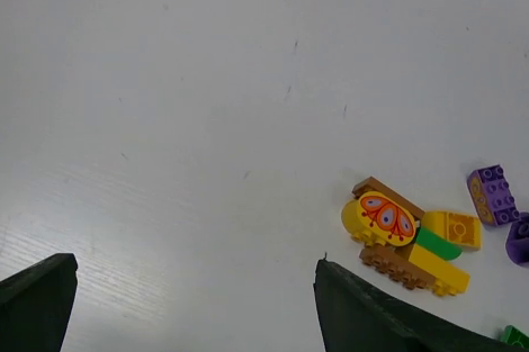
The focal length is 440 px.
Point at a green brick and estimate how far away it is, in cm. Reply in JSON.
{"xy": [431, 242], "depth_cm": 41.3}
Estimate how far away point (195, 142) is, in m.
0.423
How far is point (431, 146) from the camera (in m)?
0.472
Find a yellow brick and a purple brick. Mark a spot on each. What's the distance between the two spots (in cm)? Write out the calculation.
Yellow brick: at (451, 281), depth: about 40.9 cm
Purple brick: at (489, 189), depth: about 45.0 cm
Offset in the image plane: about 10.8 cm
Depth offset = 45.0 - 40.9 = 4.1 cm
Straight-line distance = sqrt(offset in the image plane^2 + depth offset^2) = sqrt(10.8^2 + 4.1^2) = 11.6 cm
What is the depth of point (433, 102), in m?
0.486
